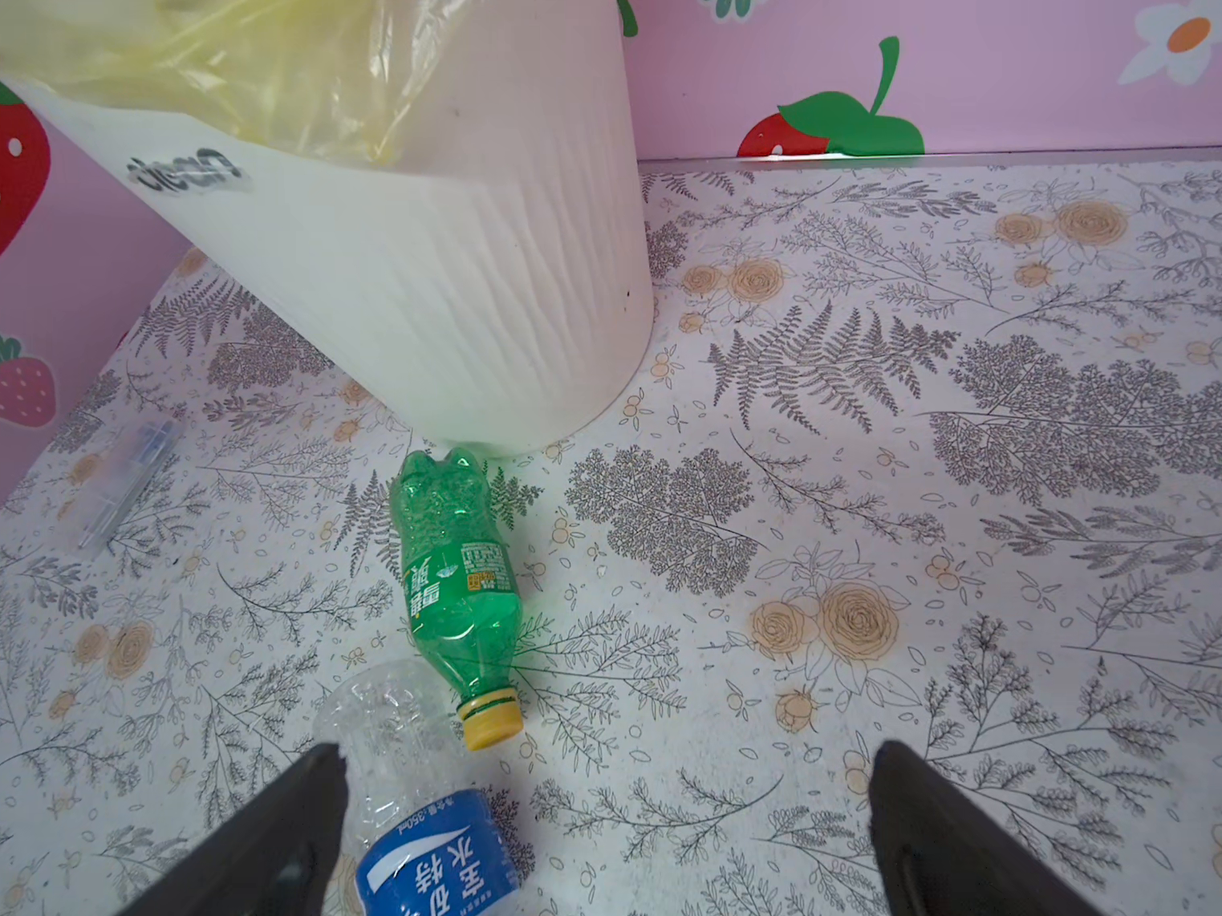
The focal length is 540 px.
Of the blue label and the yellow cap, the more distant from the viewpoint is the yellow cap.
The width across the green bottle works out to 5.7 cm.
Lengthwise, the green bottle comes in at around 16.0 cm.
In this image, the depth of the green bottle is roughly 28.7 cm.
